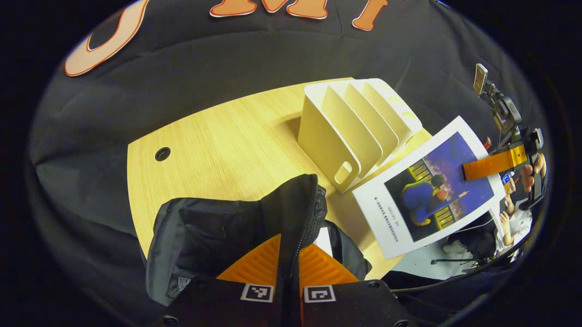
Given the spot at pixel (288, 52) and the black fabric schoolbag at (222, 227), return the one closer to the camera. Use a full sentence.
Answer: Between the spot at pixel (288, 52) and the black fabric schoolbag at (222, 227), the lens is nearest to the black fabric schoolbag at (222, 227).
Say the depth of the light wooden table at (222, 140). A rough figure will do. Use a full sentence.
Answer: The distance between the camera and the light wooden table at (222, 140) comes out to 495 mm.
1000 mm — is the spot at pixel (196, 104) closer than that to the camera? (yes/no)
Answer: yes
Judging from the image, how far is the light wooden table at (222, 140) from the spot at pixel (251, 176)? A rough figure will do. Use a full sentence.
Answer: As the crow flies, the light wooden table at (222, 140) to the spot at pixel (251, 176) is 170 mm.
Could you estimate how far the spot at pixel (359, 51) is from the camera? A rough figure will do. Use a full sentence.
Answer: The spot at pixel (359, 51) appears at a camera distance of 610 mm.
